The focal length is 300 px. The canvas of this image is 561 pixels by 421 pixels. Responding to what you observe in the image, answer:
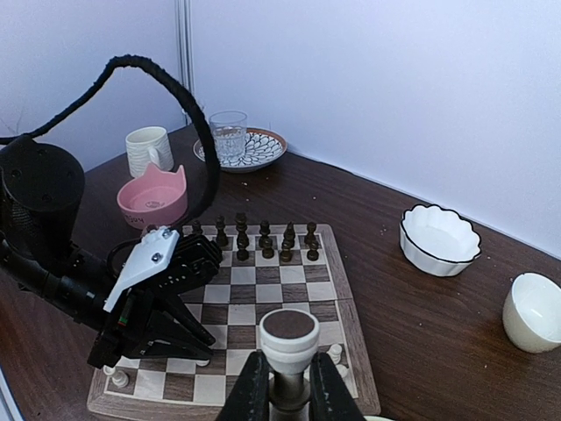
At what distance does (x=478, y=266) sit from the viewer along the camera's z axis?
1.367ft

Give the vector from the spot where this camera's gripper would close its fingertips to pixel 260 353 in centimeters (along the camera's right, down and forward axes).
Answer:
(-0.9, -1.0, -0.8)

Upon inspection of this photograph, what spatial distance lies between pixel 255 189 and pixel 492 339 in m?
0.48

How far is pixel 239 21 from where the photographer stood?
2.103 ft

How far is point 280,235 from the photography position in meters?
0.43

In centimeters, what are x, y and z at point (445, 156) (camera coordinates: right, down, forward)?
(32.0, -10.2, 52.7)

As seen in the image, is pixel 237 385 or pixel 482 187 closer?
pixel 237 385

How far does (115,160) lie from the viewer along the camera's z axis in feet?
2.14

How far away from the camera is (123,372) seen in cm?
23.5

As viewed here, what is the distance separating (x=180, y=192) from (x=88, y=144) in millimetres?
356

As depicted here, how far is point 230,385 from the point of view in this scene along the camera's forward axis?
246mm

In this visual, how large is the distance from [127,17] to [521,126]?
918mm

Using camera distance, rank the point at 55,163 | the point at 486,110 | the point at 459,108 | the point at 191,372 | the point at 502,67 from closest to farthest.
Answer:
the point at 55,163, the point at 191,372, the point at 502,67, the point at 486,110, the point at 459,108

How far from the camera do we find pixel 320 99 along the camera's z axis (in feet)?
2.07

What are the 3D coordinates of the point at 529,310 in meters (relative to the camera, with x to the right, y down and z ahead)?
(0.351, 0.148, 0.310)

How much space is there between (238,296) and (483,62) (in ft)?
1.80

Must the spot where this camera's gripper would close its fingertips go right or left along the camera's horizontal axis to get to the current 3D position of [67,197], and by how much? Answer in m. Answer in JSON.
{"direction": "left", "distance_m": 0.131}

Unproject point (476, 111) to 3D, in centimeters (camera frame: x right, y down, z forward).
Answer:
(35.5, -17.8, 45.3)

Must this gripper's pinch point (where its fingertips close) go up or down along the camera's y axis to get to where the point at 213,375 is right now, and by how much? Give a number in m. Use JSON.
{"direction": "down", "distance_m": 0.109}

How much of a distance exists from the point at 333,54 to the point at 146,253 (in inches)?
21.68

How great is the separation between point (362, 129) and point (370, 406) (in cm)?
52.4

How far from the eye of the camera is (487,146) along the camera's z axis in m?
0.47

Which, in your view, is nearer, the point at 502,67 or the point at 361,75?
the point at 502,67

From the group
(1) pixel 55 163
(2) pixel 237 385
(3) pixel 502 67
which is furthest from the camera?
(3) pixel 502 67

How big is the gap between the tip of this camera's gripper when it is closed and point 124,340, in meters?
0.15

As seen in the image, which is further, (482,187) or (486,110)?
(482,187)

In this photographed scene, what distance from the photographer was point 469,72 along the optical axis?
428 mm
